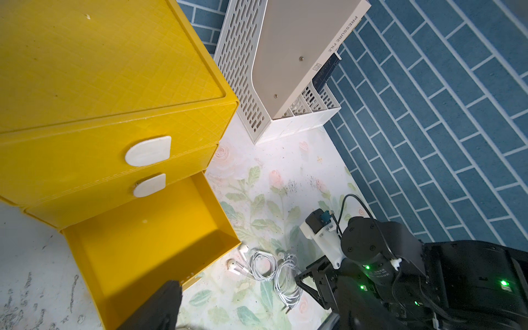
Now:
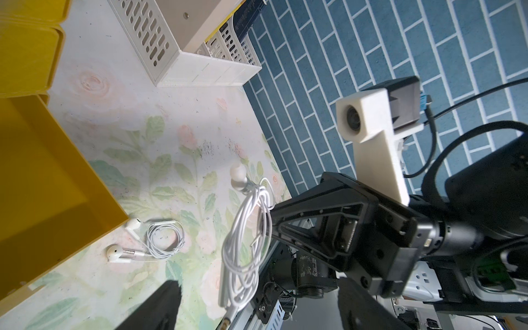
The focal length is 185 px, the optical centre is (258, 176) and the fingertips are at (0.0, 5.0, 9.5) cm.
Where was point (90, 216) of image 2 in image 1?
[218, 238]
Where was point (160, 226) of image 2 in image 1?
[261, 255]
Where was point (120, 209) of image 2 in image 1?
[235, 235]
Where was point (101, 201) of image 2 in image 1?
[224, 228]
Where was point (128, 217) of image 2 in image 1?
[240, 242]
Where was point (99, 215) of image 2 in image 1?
[223, 238]
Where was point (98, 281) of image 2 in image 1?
[221, 282]
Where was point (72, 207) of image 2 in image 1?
[210, 232]
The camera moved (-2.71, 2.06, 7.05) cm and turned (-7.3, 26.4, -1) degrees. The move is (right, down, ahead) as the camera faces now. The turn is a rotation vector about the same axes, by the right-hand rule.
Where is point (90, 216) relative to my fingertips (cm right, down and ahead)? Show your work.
Same point in image 1: (218, 238)
Lens distortion: small
Corrected for the turn = (218, 238) rotated by (7.3, -26.4, 1) degrees = (113, 222)
Disparity in x = 113 - 90 = 23 px
Pixels from centre = 113 - 258 = -145 px
Depth = (focal length * move right - pixels from centre * move ahead) / disparity = (185 * (-2.71) - (-145) * 7.05) / 23 = (-501.35 - (-1022.25)) / 23 = 520.9 / 23 = 22.6 cm
Right of the camera ≈ -20.5 cm
Down from the camera ≈ 4.5 cm
Offset = (right, down, depth) - fingertips = (-20.5, 4.5, 22.6) - (0.0, 5.0, 9.5) = (-20.5, -0.5, 13.1) cm
Would closing now pinch that exact spot? no
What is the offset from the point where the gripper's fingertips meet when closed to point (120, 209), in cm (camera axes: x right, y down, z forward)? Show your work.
Same point in image 1: (235, 235)
Lens distortion: small
Corrected for the turn = (235, 235) rotated by (7.3, -26.4, 1) degrees = (137, 217)
Disparity in x = 137 - 120 = 17 px
Pixels from centre = 137 - 258 = -121 px
Depth = (focal length * move right - pixels from centre * move ahead) / disparity = (185 * (-2.71) - (-121) * 7.05) / 17 = (-501.35 - (-853.05)) / 17 = 351.7 / 17 = 20.7 cm
Right of the camera ≈ -15.4 cm
Down from the camera ≈ 3.4 cm
Offset = (right, down, depth) - fingertips = (-15.4, 3.4, 20.7) - (0.0, 5.0, 9.5) = (-15.4, -1.6, 11.2) cm
Would closing now pinch that exact spot? no
